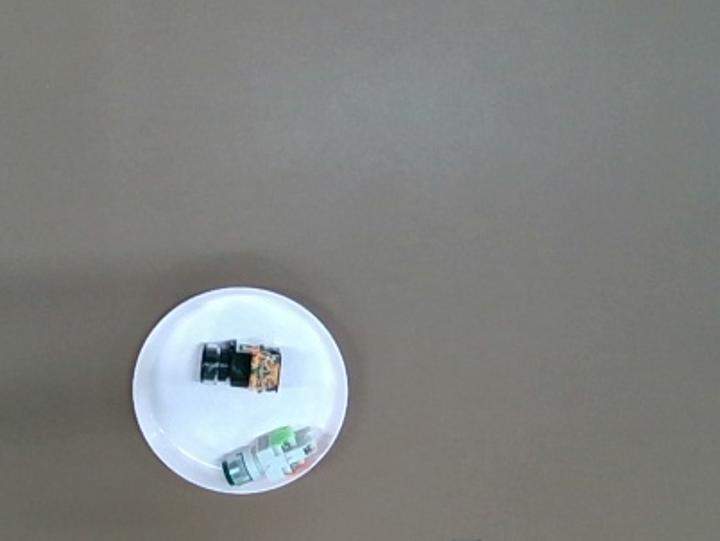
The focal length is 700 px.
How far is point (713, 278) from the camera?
0.64 metres

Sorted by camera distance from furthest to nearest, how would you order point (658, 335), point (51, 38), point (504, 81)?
point (658, 335) > point (504, 81) > point (51, 38)

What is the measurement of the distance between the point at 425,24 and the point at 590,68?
14.3cm

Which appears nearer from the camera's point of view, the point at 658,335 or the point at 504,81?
the point at 504,81

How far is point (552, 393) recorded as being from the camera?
0.64 meters

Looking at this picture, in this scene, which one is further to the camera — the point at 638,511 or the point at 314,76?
the point at 638,511

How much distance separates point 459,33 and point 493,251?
18.3 cm

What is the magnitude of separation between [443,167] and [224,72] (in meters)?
0.20

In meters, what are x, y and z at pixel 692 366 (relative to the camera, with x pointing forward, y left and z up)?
(0.651, -0.299, -0.087)

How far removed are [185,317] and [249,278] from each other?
0.211ft

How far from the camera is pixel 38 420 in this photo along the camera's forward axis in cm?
58.0

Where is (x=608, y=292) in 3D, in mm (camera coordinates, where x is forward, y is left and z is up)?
(632, -216, -20)

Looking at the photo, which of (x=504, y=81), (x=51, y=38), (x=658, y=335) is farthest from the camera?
(x=658, y=335)

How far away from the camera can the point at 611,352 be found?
2.099ft

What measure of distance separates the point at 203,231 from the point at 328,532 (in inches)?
11.74

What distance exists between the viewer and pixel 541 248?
2.030ft

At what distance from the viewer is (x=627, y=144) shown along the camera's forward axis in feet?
2.02

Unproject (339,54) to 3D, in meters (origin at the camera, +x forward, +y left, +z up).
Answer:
(0.575, 0.018, 0.176)

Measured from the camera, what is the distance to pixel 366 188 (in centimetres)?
59.3

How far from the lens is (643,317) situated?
0.64 m

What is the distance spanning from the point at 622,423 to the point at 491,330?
15.4cm

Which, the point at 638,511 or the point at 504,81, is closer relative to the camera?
the point at 504,81

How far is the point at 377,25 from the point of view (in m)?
0.58
